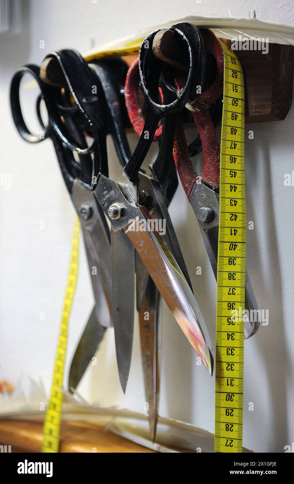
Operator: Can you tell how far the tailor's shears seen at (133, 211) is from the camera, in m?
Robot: About 0.467 m.
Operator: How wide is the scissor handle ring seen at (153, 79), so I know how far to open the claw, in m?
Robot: Just about 0.035 m.
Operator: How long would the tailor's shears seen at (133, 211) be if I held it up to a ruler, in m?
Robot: It comes to about 0.226 m.
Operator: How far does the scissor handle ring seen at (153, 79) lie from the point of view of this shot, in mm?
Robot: 456 mm.
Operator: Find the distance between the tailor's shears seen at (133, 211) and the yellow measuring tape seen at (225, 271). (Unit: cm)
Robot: Close to 7.6 cm.
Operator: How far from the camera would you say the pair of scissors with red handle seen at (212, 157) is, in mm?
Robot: The depth is 465 mm.
